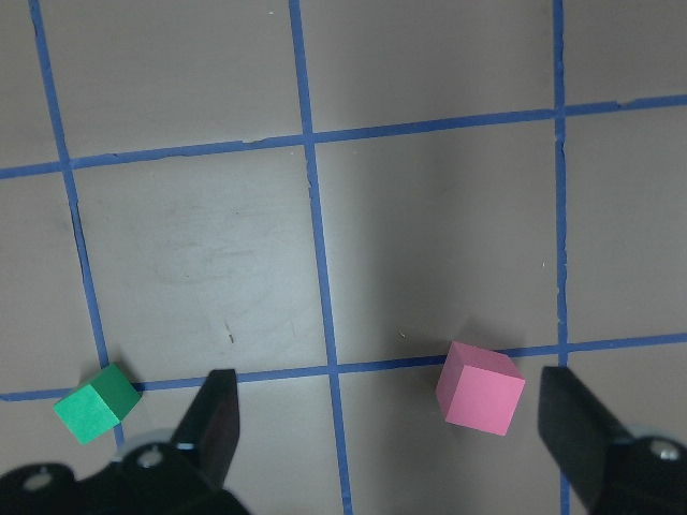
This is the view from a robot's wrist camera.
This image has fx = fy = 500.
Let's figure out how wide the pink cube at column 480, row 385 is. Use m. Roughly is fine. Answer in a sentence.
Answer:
It measures about 0.08 meters.
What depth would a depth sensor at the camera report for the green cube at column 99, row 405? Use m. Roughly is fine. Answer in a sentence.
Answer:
It's 0.47 meters away.
